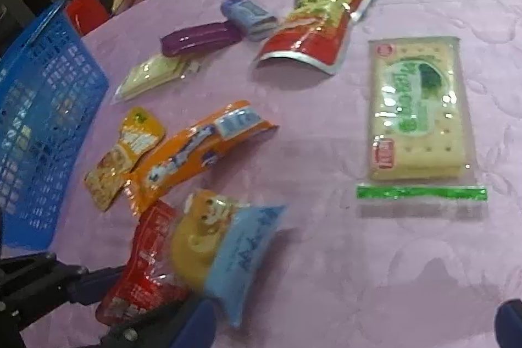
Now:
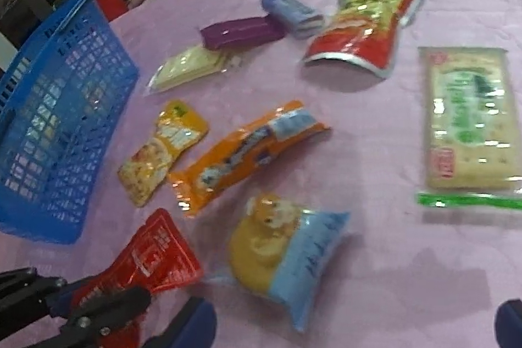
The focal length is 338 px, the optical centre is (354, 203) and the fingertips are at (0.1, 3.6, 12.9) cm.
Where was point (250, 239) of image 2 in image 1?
[188, 236]
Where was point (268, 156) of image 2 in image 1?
[214, 156]
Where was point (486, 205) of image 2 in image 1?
[431, 196]
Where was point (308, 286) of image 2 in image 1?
[241, 281]
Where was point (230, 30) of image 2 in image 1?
[189, 36]
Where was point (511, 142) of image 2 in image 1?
[458, 129]
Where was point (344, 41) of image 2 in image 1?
[293, 40]
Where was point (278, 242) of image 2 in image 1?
[213, 239]
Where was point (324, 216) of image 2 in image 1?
[257, 210]
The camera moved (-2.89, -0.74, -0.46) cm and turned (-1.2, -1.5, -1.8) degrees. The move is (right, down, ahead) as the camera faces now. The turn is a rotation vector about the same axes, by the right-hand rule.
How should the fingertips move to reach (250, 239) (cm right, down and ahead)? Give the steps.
In image 1: (188, 236)
Lens distortion: too large to triangulate
Estimated depth: about 17.5 cm
Right of the camera: about -5.6 cm
Down from the camera: about 1.9 cm
From the fingertips = (right, down, depth) - fingertips = (-5.6, 1.9, 17.5) - (0.1, 3.6, 12.9) = (-5.7, -1.7, 4.6) cm
If I closed now, would that point be between the fingertips? no
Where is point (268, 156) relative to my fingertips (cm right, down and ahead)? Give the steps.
In image 1: (214, 156)
Lens distortion: too large to triangulate
Estimated depth: about 21.4 cm
Right of the camera: about -5.6 cm
Down from the camera: about -3.1 cm
From the fingertips = (right, down, depth) - fingertips = (-5.6, -3.1, 21.4) - (0.1, 3.6, 12.9) = (-5.7, -6.7, 8.5) cm
If I closed now, would that point be between the fingertips? no
